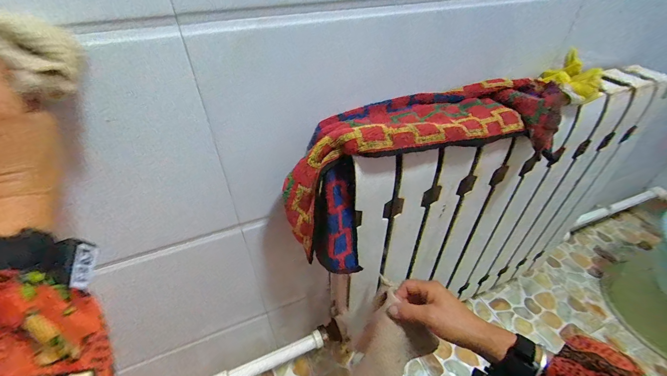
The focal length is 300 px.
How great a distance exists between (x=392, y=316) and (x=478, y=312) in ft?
2.294

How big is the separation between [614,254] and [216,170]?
1.482 m

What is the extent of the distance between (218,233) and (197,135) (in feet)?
0.578

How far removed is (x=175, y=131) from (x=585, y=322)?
1261 mm

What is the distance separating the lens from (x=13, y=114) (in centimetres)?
21.8

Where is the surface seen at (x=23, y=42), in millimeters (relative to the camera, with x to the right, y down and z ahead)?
(-234, -109, 227)

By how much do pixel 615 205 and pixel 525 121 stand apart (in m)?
1.002

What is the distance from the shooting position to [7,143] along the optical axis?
0.221 m

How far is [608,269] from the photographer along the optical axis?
3.648 ft

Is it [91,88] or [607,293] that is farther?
[607,293]

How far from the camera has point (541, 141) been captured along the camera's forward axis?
442mm

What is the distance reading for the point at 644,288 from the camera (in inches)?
41.46

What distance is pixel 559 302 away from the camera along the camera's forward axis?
100.1cm

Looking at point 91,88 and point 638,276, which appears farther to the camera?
point 638,276

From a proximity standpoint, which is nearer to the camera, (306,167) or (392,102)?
(306,167)

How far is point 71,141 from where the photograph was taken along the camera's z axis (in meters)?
0.317

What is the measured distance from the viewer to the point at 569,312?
979mm

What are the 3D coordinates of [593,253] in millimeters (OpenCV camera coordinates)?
(1008, 254, 1169)

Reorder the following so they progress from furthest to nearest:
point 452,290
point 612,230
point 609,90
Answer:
point 612,230 → point 452,290 → point 609,90

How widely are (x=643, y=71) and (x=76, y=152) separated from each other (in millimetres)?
976

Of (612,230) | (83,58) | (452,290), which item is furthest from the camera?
(612,230)

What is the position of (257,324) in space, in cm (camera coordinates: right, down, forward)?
(-22.0, 39.4, 87.2)

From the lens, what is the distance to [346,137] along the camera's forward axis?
361mm
